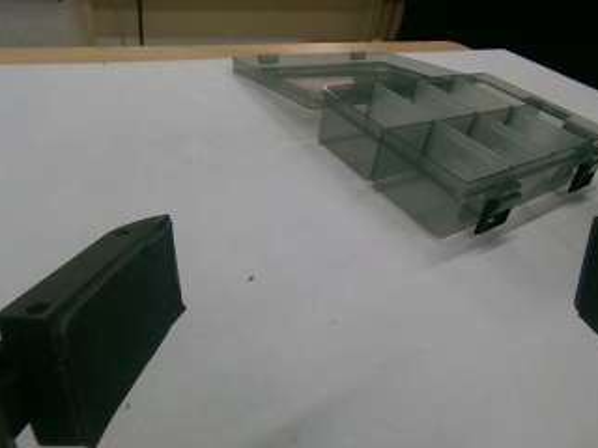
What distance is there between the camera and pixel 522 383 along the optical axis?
167mm

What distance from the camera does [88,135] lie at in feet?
0.899

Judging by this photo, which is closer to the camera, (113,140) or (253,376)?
(253,376)

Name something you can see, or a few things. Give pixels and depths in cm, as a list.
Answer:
- open compartment box [462, 140]: 25.0 cm

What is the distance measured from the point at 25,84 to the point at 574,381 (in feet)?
1.296

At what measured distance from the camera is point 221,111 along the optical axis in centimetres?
32.3

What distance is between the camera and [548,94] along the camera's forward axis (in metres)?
0.490

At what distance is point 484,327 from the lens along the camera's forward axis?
0.618 ft

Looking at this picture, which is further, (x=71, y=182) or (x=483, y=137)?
(x=483, y=137)

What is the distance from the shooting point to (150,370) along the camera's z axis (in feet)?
0.511

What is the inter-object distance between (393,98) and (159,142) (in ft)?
0.544

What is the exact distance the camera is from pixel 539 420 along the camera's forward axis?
0.154 metres

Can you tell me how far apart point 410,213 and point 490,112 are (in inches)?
4.60

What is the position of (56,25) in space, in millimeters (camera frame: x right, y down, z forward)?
(-1294, -1071, 2288)

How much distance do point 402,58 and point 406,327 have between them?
39.9 centimetres

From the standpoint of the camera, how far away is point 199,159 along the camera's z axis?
267mm

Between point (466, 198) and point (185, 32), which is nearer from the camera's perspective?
point (466, 198)

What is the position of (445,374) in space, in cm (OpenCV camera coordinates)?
(6.2, 6.4, 16.7)
